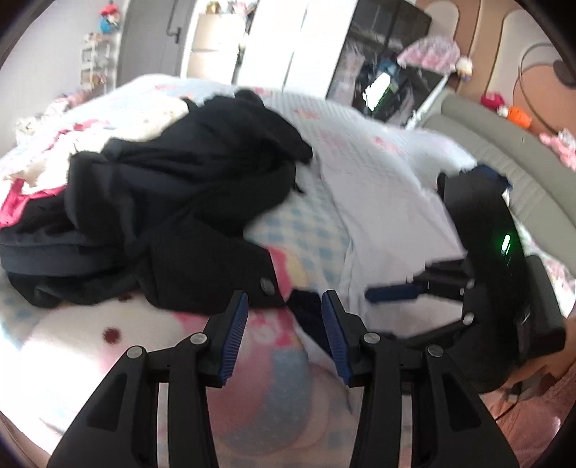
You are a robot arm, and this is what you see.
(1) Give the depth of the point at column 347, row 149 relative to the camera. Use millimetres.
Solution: Approx. 611 millimetres.
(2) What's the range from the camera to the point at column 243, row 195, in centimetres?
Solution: Approx. 26.6 centimetres.
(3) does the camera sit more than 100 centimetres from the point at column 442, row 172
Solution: No.
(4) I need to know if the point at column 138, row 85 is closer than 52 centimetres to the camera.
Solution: No.
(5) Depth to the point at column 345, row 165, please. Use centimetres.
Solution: Approx. 51.2 centimetres.
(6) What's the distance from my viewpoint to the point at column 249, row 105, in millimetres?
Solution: Approx. 362 millimetres.
